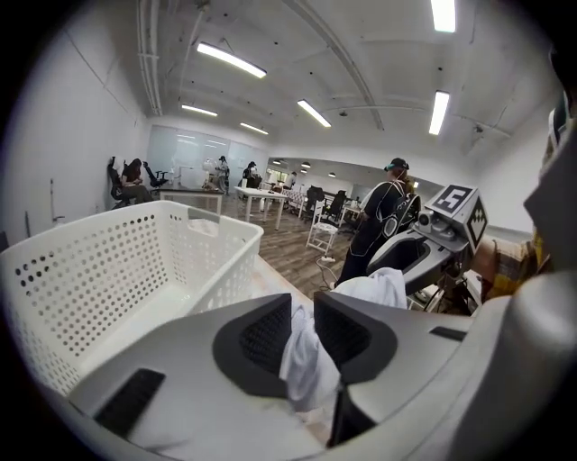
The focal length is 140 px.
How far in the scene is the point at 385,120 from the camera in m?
2.691

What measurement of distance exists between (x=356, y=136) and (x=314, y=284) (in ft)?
14.475

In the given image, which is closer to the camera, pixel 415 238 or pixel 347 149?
pixel 415 238

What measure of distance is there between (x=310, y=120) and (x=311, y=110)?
6.908ft

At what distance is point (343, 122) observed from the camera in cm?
365.2

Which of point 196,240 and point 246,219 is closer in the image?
point 196,240

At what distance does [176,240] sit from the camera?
0.772 ft

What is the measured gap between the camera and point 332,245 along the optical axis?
2744mm

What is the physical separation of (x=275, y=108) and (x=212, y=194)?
4.261 metres

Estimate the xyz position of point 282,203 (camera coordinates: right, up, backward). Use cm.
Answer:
(-36.0, 47.7, -278.1)

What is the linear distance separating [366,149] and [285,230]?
3399 mm

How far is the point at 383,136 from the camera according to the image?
124.10 inches

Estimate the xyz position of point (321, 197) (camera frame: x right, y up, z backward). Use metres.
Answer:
(0.545, 0.721, -3.388)

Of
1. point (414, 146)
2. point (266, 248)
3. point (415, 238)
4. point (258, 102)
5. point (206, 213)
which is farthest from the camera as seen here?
point (258, 102)

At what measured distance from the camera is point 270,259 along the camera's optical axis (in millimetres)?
1779

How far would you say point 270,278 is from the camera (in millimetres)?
407

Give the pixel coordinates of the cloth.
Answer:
(306, 360)

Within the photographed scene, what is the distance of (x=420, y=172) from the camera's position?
2.749 meters
